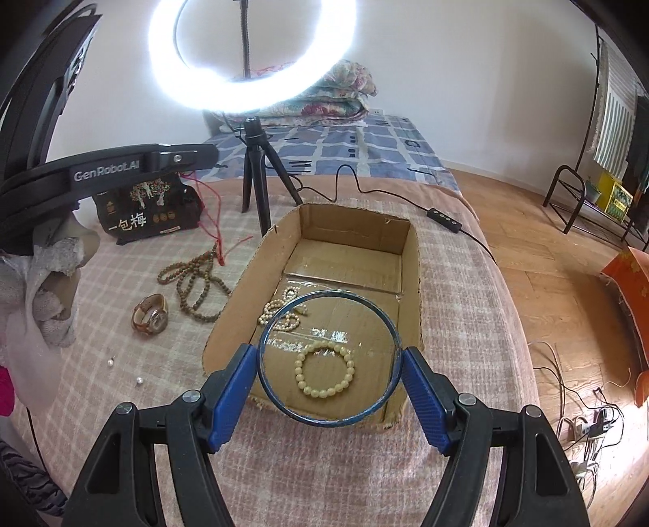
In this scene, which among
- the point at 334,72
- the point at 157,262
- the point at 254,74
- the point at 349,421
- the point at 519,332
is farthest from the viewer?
the point at 334,72

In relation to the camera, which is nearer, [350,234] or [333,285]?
[333,285]

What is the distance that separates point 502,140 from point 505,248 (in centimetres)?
97.5

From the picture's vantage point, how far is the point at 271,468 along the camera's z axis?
0.178 m

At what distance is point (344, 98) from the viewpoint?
85.3cm

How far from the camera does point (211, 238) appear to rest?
15.83 inches

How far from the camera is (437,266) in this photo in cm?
34.4

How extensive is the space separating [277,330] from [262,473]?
157 millimetres

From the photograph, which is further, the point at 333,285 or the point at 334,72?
the point at 334,72

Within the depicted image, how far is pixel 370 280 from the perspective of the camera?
1.057 ft

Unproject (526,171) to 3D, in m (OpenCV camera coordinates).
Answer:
(1.494, -0.825, 1.281)

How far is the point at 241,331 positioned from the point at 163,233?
0.328 m

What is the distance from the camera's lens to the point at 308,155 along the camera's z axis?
703 mm

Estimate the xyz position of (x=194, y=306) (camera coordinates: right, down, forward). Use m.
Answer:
(-0.177, 0.033, 0.299)

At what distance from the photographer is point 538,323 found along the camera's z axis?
2.071 feet

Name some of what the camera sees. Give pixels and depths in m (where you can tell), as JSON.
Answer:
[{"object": "brown bead necklace", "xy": [195, 280]}, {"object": "pearl strand", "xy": [289, 325]}, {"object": "thin blue bangle", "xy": [381, 401]}, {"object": "black tripod", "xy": [256, 162], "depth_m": 0.328}, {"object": "wristwatch", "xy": [151, 316]}, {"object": "cream bead bracelet", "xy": [325, 391]}]

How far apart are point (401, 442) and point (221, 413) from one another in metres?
0.197

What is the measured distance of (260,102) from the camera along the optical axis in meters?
0.257
